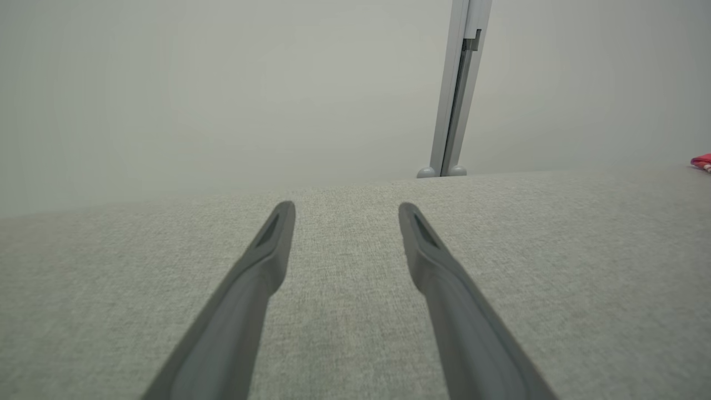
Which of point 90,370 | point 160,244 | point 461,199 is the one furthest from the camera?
point 461,199

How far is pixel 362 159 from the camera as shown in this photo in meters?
0.56

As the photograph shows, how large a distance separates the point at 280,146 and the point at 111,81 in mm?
296

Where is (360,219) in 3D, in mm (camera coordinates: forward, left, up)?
(207, -5, -20)

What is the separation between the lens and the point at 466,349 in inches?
2.20

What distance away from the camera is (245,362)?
62 millimetres

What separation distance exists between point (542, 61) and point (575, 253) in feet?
1.61

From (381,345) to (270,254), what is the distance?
7.2 cm

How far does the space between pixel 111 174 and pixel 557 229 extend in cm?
70.0

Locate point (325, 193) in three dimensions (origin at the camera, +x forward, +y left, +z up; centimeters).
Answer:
(25.5, 2.7, 0.1)

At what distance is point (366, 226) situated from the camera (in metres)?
0.20

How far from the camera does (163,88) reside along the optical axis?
0.45m

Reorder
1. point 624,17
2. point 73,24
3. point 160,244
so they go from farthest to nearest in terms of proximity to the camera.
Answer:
point 624,17, point 73,24, point 160,244

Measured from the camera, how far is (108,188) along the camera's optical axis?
525 millimetres

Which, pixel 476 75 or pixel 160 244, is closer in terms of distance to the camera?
pixel 160 244

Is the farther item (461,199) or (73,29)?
(73,29)

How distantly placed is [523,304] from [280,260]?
0.12 metres

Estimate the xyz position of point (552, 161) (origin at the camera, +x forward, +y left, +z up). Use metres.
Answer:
(0.610, -0.457, 0.074)

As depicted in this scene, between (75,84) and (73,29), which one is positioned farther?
(75,84)

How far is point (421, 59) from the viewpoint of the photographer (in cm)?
47.6

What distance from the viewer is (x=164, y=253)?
17.7 cm

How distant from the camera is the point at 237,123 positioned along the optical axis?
0.49 metres

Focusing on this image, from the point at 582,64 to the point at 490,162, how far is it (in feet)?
0.82
